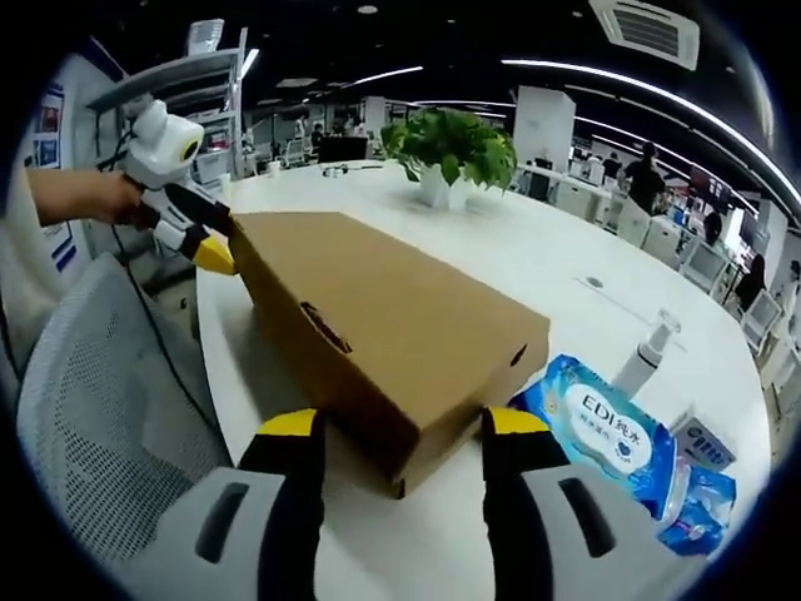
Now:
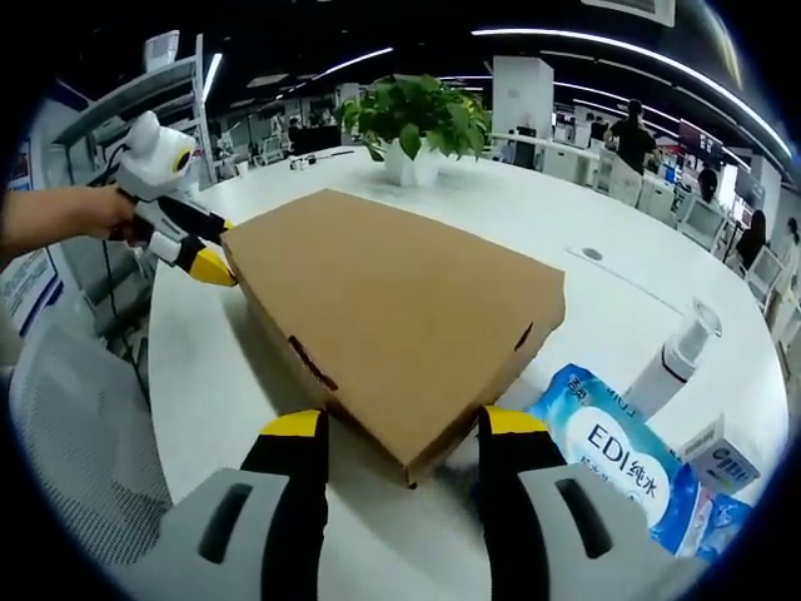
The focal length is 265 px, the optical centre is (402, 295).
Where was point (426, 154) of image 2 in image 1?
[461, 182]
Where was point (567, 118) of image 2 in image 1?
[584, 153]
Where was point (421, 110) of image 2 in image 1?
[460, 142]
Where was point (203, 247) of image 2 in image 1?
moved
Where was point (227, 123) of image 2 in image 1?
[251, 119]
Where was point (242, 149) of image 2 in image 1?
[264, 147]
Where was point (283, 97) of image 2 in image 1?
[309, 101]
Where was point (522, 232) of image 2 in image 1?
[538, 259]
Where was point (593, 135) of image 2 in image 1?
[607, 173]
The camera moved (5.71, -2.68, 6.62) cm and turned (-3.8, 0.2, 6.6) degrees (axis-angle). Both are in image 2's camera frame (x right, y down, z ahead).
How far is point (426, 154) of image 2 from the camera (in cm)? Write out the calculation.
Match in image 1: (461, 182)
Lens distortion: too large to triangulate
Depth by eye ~ 56.8 cm
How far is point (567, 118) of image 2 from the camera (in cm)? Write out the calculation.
Match in image 1: (584, 153)
Lens distortion: too large to triangulate
Depth by eye ~ 398.4 cm
